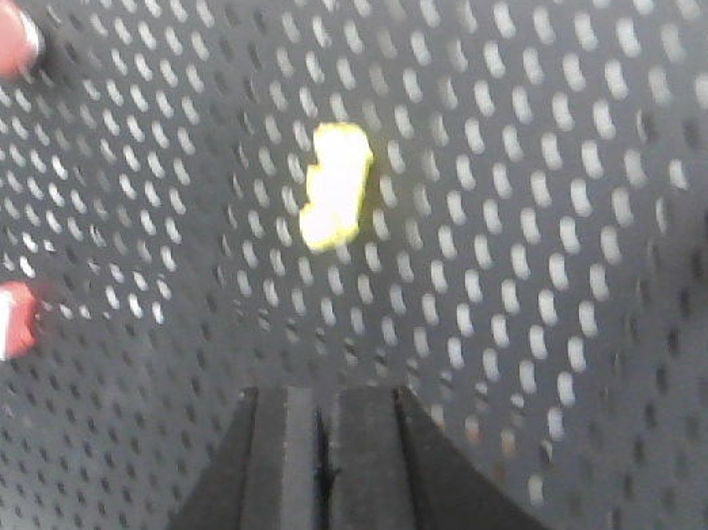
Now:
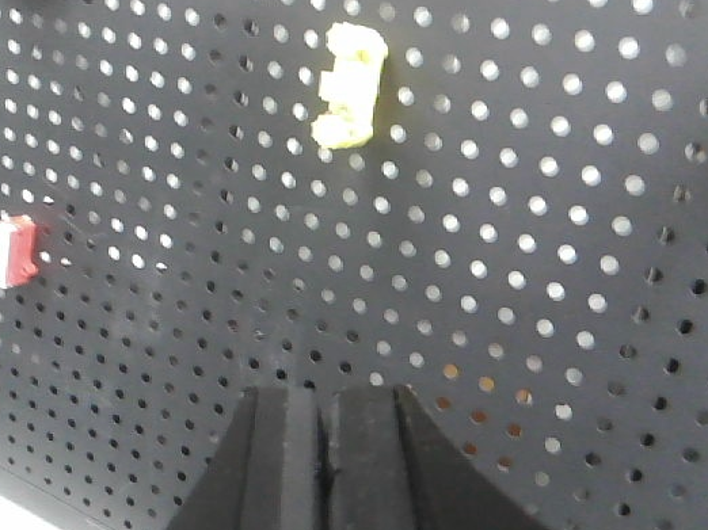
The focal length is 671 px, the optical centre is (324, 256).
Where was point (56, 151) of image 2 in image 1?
[55, 225]
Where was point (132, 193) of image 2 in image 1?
[127, 268]
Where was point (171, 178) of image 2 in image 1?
[166, 256]
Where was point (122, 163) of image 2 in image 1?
[119, 240]
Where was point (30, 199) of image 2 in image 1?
[28, 270]
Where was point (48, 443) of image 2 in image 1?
[36, 507]
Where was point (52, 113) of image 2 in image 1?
[53, 191]
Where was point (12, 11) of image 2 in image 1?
[19, 95]
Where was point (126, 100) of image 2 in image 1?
[126, 184]
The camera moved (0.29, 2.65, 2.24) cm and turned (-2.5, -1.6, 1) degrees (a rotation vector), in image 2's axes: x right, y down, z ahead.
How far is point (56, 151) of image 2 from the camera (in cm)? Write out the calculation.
Match in image 1: (55, 225)
Lens distortion: small
With the camera's turn undone = (55, 225) rotated by (2.5, 1.6, -1) degrees = (75, 201)
Disparity in y = 201 - 151 = 50 px
Pixels from centre = 201 - 256 = -55 px
Depth = (focal length × move down - pixels from centre × move ahead) / disparity = (671 × 2.65 - (-55) × 2.24) / 50 = (1778.15 - (-123.2)) / 50 = 1901.35 / 50 = 38.0 cm
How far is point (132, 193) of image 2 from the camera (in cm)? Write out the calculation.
Match in image 1: (127, 268)
Lens distortion: small
With the camera's turn undone = (127, 268) rotated by (2.5, 1.6, -1) degrees = (147, 242)
Disparity in y = 242 - 193 = 49 px
Pixels from centre = 242 - 256 = -14 px
Depth = (focal length × move down - pixels from centre × move ahead) / disparity = (671 × 2.65 - (-14) × 2.24) / 49 = (1778.15 - (-31.36)) / 49 = 1809.51 / 49 = 36.9 cm
